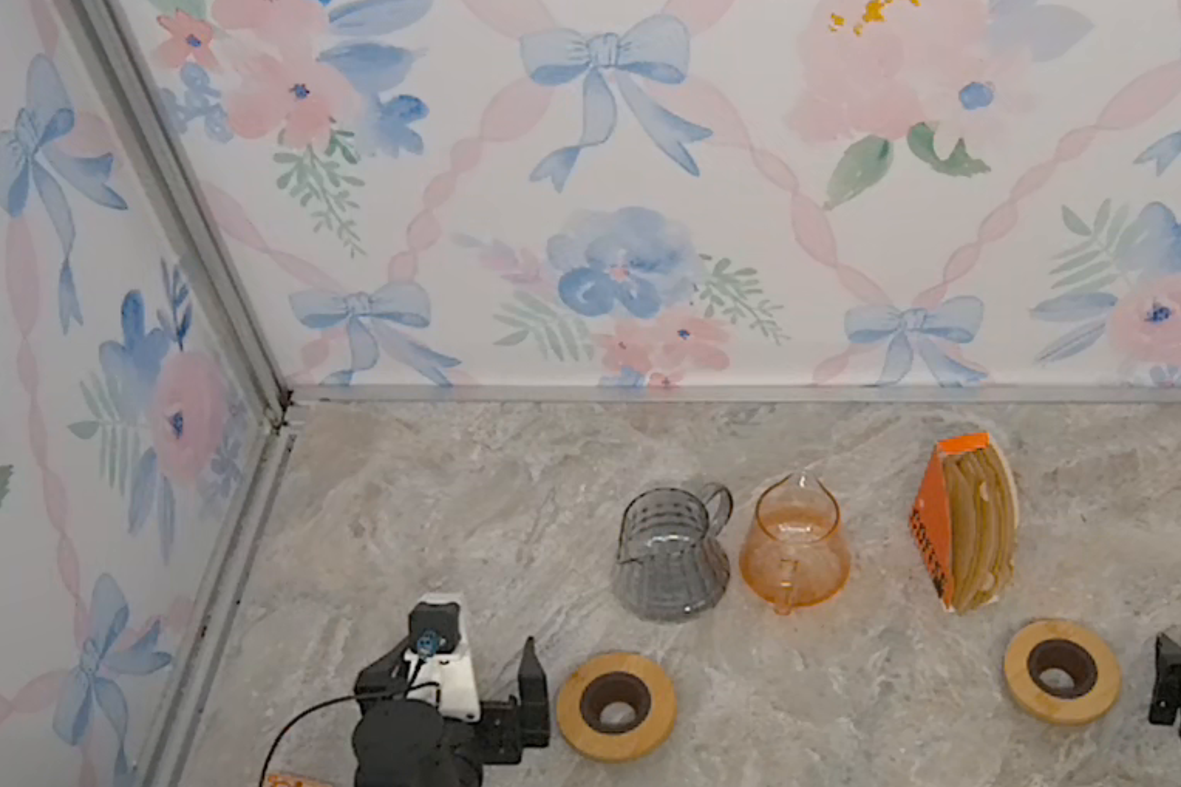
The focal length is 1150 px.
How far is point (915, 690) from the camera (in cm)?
102.0
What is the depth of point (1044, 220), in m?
1.130
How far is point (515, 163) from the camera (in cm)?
107.2
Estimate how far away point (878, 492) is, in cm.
116.8
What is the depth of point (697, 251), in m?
1.159
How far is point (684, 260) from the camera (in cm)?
116.1
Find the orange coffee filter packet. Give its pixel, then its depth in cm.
(965, 507), 105.0 cm
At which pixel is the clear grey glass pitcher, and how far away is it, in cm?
(670, 563), 100.5 cm
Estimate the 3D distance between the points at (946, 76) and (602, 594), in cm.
56.1
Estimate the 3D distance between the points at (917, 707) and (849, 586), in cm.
13.7
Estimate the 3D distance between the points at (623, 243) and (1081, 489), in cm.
52.4
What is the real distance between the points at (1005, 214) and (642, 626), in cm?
52.9
